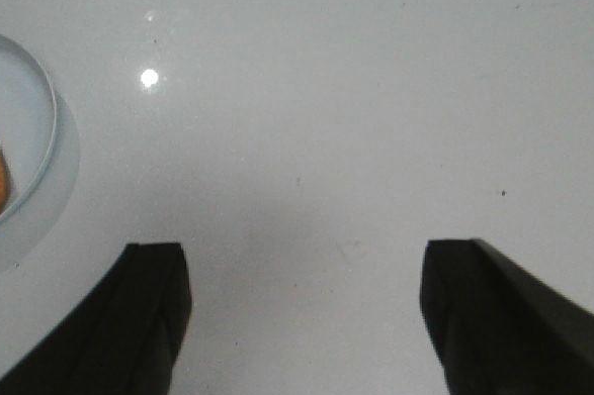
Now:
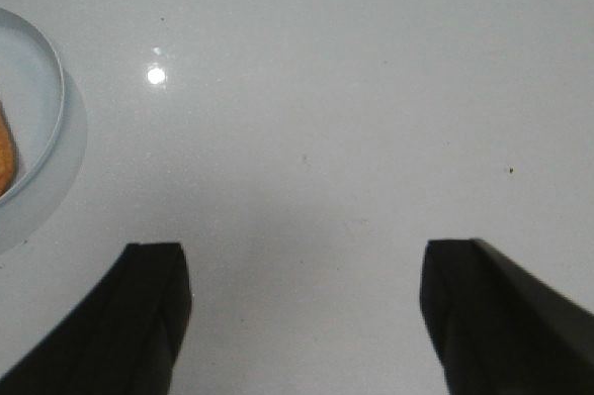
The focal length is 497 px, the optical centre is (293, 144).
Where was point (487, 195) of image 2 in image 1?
[482, 207]
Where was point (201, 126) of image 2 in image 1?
[193, 144]
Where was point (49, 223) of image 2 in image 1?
[41, 246]
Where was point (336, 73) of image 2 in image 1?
[328, 86]
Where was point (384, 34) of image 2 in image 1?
[375, 46]
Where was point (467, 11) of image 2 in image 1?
[459, 20]
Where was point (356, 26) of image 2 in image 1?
[347, 38]
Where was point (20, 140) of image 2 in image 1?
[12, 163]
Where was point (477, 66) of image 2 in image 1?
[470, 75]
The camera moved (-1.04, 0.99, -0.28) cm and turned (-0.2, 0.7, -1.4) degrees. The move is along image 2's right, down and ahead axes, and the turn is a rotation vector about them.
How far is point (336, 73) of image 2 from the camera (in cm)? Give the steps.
Same point in image 1: (328, 86)
Lens distortion: small
Corrected for the turn = (328, 86) rotated by (0.2, -0.7, 1.4) degrees = (323, 85)
Disparity in x = 323 - 336 = -13 px
Pixels from centre = 323 - 293 = 30 px
Depth = (focal length * move right - pixels from centre * move ahead) / disparity = (497 * (-1.04) - 30 * (-0.28)) / (-13) = (-516.88 - (-8.4)) / (-13) = -508.48 / (-13) = 39.1 cm
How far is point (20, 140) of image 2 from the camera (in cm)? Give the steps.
Same point in image 1: (12, 163)
Lens distortion: small
Corrected for the turn = (12, 163) rotated by (0.2, -0.7, 1.4) degrees = (4, 154)
Disparity in x = 4 - 20 = -16 px
Pixels from centre = 4 - 293 = -289 px
Depth = (focal length * move right - pixels from centre * move ahead) / disparity = (497 * (-1.04) - (-289) * (-0.28)) / (-16) = (-516.88 - 80.92) / (-16) = -597.8 / (-16) = 37.4 cm
